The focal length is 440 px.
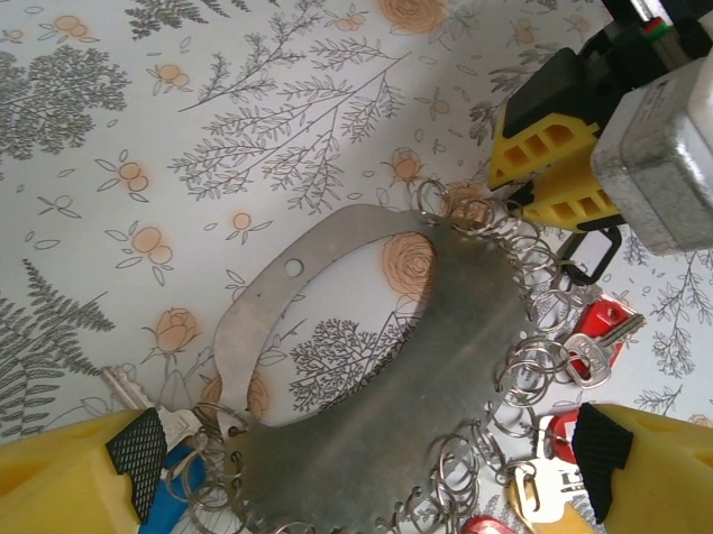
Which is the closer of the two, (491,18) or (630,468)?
(630,468)

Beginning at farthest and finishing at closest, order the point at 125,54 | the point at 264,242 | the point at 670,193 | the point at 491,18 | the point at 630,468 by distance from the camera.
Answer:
the point at 491,18 → the point at 125,54 → the point at 264,242 → the point at 670,193 → the point at 630,468

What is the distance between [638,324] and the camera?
0.724 ft

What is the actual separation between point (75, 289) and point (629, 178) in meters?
0.210

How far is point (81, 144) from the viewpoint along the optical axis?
209mm

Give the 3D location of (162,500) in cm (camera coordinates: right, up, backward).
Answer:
(-7.4, -8.9, -16.5)

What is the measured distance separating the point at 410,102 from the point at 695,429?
0.704 ft

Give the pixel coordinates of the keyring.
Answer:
(446, 369)

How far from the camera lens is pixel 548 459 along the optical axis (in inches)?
7.67

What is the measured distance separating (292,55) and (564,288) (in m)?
0.196

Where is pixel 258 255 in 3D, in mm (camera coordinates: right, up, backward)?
(-46, 5, -205)

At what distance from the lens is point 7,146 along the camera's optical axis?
203 millimetres

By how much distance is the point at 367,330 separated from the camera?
0.662 feet

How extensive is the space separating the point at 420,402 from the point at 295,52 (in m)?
0.201

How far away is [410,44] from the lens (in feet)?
0.867

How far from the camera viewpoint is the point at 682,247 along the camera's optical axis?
12.5cm

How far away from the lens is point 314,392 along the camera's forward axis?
0.189m

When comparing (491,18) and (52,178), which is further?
(491,18)
